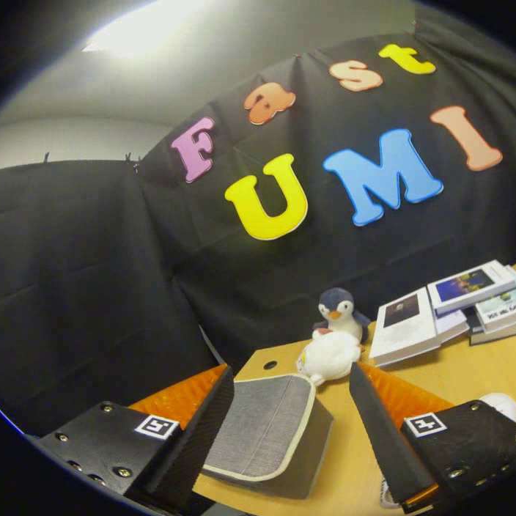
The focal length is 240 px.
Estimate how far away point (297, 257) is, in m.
0.918
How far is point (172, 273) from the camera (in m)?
1.117
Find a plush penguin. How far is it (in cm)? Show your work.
Pixel: (346, 319)
Edge pixels: (319, 311), (366, 317)
Span in the image = √((366 - 319)² + (317 - 311)²) = 47 px
Real span ≈ 13.9 cm
Distance from the camera = focal length × real span / span in the image = 240 × 13.9 / 47 = 71.0 cm
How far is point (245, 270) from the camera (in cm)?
101.8
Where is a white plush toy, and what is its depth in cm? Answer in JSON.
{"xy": [326, 360], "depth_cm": 55.6}
